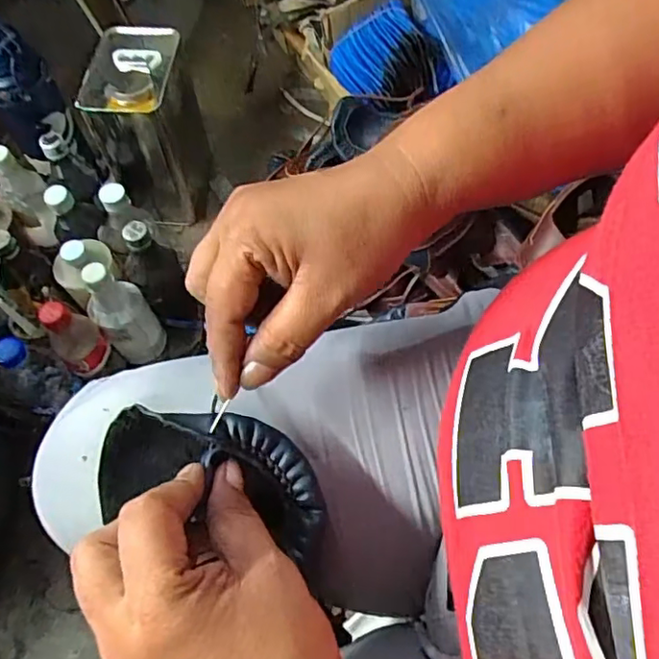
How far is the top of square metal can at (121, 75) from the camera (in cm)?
76.3
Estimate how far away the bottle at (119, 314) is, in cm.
74.3
